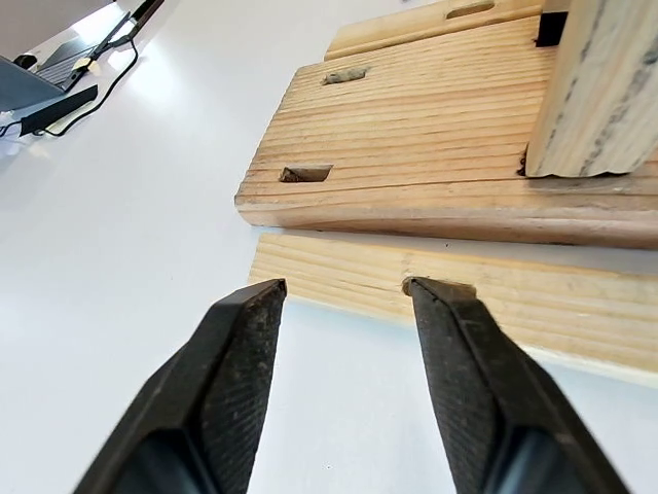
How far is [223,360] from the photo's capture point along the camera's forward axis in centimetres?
6.0

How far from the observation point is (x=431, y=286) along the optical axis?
8.7 centimetres

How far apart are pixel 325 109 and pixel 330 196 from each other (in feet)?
0.252

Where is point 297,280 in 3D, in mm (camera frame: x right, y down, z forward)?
(-20, 7, 159)

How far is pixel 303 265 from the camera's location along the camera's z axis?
0.161m

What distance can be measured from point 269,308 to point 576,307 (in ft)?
0.347

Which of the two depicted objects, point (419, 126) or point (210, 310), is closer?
point (210, 310)

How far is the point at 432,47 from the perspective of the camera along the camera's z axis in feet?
0.646

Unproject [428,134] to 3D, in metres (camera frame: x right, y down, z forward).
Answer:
(0.047, -0.069, 0.162)

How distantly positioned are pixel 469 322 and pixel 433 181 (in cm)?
9.7

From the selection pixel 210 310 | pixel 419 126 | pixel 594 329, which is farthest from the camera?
pixel 419 126

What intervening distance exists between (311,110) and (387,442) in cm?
19.9

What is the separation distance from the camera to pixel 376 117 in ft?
0.599

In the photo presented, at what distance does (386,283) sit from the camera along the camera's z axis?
13.9cm

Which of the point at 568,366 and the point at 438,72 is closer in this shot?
the point at 568,366

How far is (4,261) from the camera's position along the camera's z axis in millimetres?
332

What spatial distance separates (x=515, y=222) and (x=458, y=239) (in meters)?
0.030

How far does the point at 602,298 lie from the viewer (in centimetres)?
10.8

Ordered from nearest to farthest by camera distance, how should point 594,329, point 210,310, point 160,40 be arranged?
1. point 210,310
2. point 594,329
3. point 160,40

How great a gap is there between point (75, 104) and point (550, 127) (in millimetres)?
641

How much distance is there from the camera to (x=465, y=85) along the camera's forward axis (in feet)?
0.555

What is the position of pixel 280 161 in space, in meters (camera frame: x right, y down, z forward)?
(-0.036, -0.067, 0.196)

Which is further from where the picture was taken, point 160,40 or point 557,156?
point 160,40
